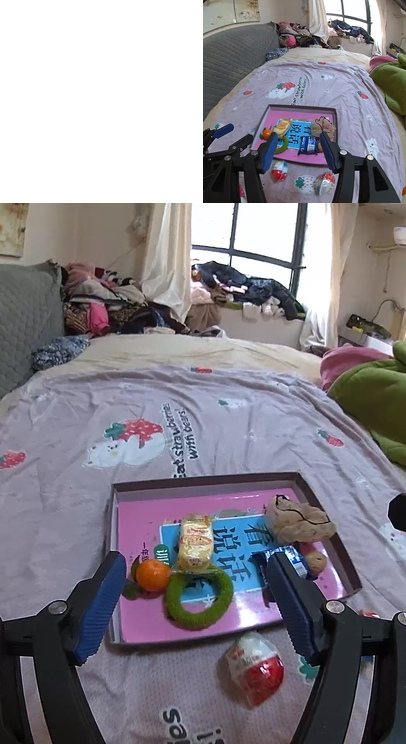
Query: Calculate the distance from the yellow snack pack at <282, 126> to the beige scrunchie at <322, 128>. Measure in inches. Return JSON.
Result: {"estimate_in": 5.5}
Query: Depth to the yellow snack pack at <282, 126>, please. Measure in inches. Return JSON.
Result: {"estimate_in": 12.8}
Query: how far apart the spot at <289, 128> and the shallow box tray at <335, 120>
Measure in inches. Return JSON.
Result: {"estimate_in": 7.1}
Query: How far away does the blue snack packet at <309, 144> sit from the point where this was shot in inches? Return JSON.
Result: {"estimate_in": 11.1}
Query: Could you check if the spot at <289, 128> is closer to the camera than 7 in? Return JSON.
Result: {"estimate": false}
